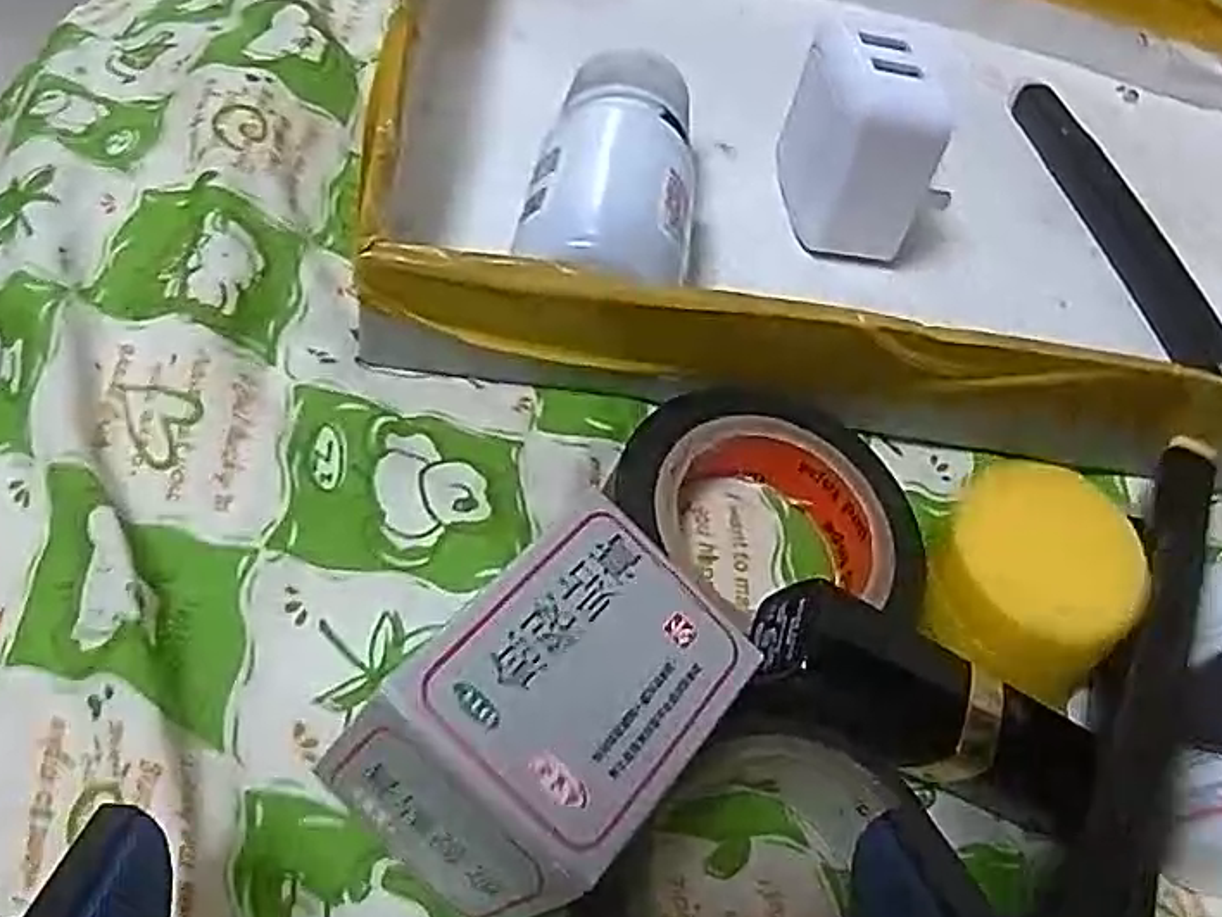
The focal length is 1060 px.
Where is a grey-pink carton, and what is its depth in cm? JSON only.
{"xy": [544, 703], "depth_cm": 12.5}
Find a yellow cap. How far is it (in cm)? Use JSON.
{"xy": [1036, 567], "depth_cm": 17.0}
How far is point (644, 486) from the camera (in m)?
0.185
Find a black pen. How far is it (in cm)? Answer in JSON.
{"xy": [1129, 240], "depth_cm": 24.9}
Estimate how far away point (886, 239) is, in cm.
23.3
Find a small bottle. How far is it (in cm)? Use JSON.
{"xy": [615, 170], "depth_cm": 20.0}
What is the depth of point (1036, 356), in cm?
18.2
